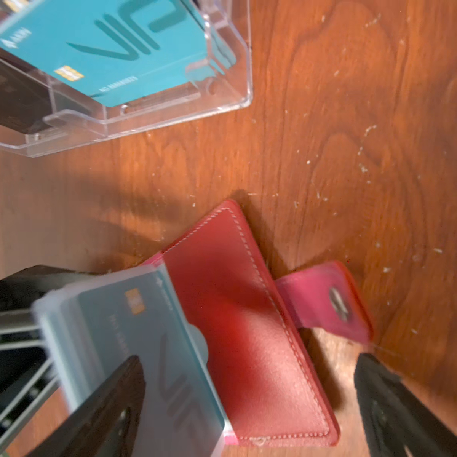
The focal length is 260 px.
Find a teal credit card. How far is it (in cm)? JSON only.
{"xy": [120, 50], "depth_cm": 10.4}
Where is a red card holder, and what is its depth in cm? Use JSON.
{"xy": [275, 402], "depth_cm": 11.5}
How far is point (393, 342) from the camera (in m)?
0.098
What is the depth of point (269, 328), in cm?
11.3
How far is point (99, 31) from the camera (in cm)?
9.6
